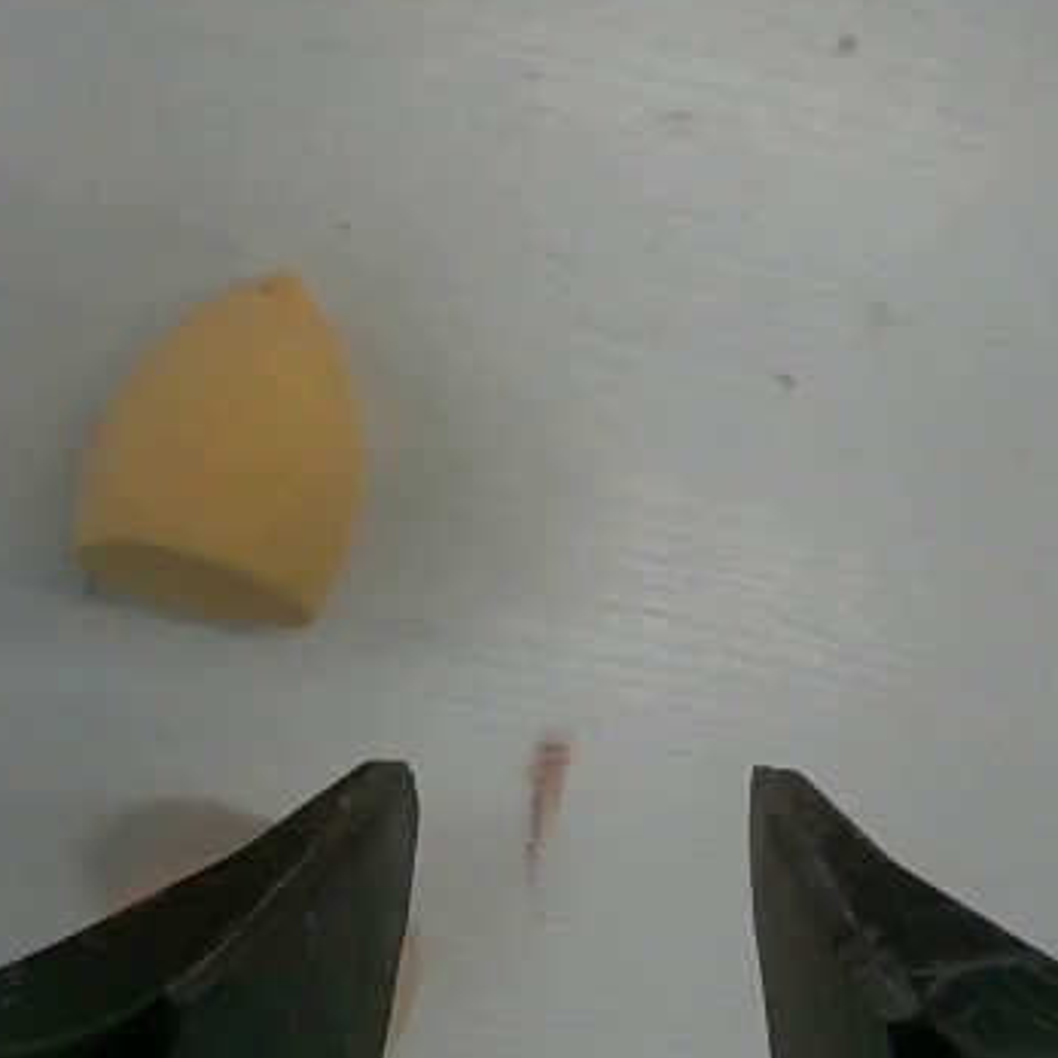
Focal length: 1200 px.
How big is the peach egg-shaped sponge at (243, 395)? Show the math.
Actual span ≈ 5.3 cm
Opposite edges: (189, 614), (274, 274)
Span in the image = √((274 - 189)² + (614 - 274)²) = 350 px
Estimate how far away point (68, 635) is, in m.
0.204
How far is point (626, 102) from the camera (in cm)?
19.3
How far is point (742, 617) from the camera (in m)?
0.229
